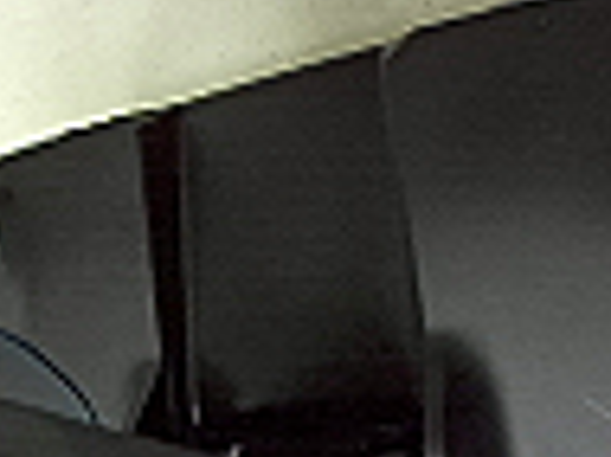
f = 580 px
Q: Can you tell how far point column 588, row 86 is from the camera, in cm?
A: 30.4
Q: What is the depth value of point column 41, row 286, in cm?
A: 46.7
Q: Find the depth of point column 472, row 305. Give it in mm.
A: 325
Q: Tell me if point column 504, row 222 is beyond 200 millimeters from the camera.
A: yes
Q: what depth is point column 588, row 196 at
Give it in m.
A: 0.305
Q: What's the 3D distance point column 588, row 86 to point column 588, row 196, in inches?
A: 2.3
